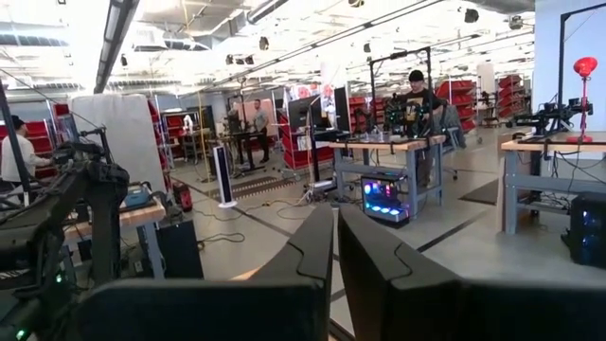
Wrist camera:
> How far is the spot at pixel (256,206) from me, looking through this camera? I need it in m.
Looks like 4.323 meters.
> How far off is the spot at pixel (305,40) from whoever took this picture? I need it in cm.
About 539.9 centimeters.
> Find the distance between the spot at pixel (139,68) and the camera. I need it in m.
Close to 5.079 meters.
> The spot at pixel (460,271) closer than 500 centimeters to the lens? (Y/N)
Y
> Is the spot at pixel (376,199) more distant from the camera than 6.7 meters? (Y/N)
N
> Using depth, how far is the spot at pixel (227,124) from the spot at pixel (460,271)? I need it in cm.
Estimated: 438.3 centimeters.
